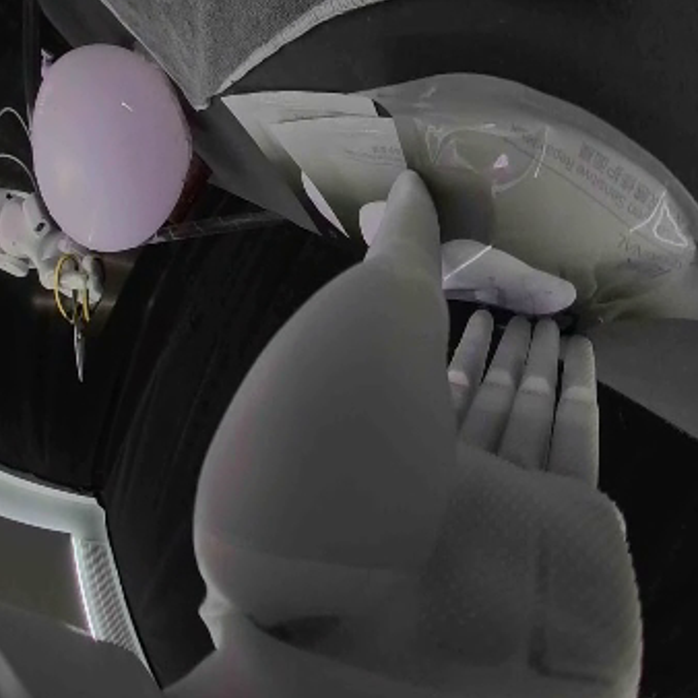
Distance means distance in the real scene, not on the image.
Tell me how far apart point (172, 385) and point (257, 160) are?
1096 mm

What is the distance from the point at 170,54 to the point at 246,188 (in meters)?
0.241

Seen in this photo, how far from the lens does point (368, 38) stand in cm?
7.2

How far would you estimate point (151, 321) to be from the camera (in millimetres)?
1315

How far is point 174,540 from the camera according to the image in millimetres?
891

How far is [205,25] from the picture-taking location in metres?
0.099

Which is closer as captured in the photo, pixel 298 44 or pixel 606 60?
pixel 606 60

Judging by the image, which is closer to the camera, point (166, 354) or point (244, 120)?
point (244, 120)

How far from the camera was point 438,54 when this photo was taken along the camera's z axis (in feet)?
0.208

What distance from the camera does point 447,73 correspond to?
6.7 centimetres

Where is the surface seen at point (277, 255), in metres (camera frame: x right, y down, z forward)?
(-0.241, -0.246, 0.899)

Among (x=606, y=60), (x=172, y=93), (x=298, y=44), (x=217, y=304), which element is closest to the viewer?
(x=606, y=60)

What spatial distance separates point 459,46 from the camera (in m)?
0.057

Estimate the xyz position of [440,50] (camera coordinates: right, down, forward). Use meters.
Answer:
(0.026, -0.073, 0.062)

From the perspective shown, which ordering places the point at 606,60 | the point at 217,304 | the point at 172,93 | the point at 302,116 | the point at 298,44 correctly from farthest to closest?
the point at 217,304
the point at 172,93
the point at 302,116
the point at 298,44
the point at 606,60

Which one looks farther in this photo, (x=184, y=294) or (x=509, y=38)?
(x=184, y=294)

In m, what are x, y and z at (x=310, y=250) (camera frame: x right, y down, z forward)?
(-0.119, -0.236, 0.824)

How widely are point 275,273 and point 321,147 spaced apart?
2.526ft

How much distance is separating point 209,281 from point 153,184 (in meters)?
0.957

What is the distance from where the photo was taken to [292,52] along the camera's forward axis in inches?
3.84

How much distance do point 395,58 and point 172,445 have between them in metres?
1.239

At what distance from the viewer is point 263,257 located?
3.073 feet

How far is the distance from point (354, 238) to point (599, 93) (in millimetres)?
206
